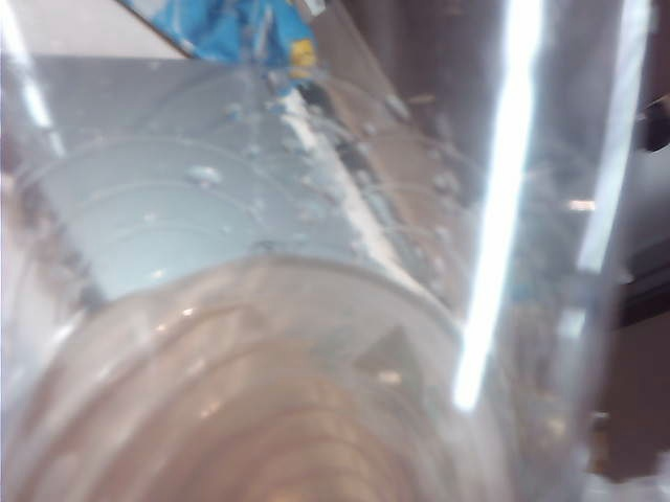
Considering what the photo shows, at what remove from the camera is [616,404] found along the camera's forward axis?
0.562 metres

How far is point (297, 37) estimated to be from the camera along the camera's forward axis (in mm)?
420

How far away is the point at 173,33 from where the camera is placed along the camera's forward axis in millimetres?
365

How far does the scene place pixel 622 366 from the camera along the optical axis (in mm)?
547

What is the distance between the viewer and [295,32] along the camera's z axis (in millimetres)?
419
